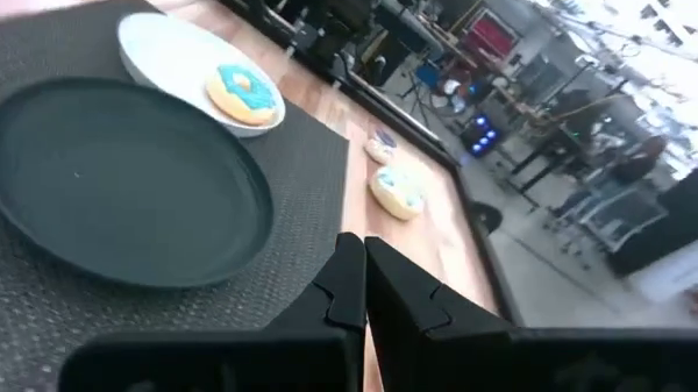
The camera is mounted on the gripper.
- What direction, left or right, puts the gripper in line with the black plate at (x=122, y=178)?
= left
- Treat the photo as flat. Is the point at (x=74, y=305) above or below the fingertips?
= below
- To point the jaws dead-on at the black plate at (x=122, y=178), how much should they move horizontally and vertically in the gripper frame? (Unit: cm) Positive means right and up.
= [-15.8, -3.5]
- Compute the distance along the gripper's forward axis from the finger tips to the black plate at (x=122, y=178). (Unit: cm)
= 16.0
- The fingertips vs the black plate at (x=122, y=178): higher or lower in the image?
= lower
